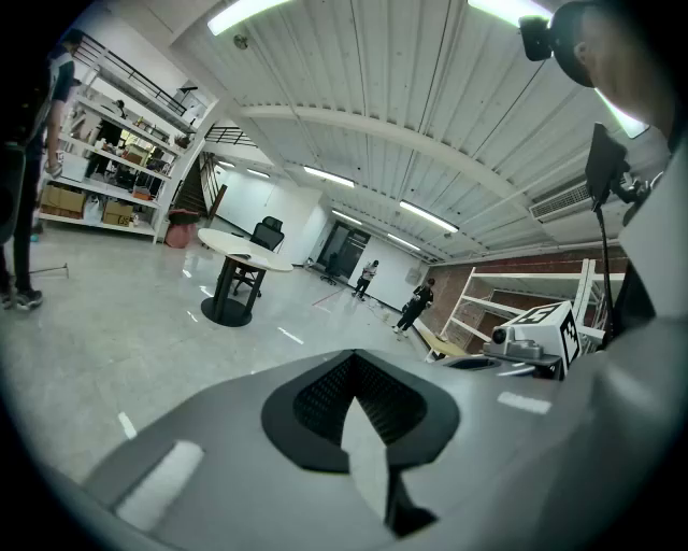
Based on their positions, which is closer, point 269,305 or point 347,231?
point 269,305

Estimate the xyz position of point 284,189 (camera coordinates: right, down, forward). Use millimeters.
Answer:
(-2237, -2953, 5162)

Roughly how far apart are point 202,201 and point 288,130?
13.552 feet

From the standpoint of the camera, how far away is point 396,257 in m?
5.683

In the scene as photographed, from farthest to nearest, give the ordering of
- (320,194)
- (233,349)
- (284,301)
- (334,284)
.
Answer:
(334,284), (320,194), (284,301), (233,349)

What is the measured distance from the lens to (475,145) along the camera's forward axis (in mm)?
1236

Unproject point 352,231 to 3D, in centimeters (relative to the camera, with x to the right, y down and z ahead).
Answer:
(16.2, -149.1, 572.5)

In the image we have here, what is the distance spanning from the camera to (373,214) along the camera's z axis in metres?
5.234

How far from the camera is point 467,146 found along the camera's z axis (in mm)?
1320

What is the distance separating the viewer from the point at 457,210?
2.629 meters

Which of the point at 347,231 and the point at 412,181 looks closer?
the point at 412,181

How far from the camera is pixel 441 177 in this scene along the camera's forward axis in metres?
2.077

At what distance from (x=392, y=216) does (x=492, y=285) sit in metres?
3.216

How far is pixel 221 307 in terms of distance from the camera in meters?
1.267

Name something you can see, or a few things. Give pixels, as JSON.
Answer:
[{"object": "table", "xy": [243, 244]}]

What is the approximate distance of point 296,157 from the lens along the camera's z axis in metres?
3.537

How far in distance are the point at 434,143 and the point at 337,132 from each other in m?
1.572

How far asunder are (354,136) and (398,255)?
4258mm
